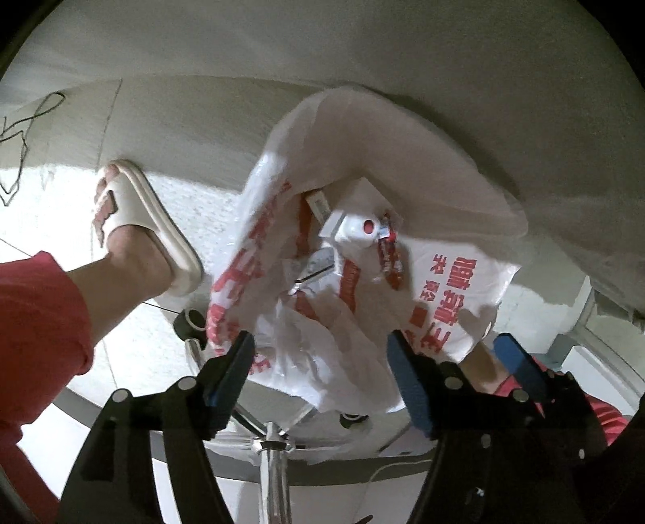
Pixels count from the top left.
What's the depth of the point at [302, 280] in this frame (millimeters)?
I'd say 335 millimeters.
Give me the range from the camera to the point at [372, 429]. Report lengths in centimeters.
About 55.8 centimeters.
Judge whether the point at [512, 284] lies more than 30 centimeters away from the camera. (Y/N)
Y
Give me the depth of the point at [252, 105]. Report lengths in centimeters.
Maybe 28.2 centimeters.
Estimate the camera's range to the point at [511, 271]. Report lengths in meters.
About 0.177 meters.
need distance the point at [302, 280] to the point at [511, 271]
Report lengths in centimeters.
~25.5 centimeters
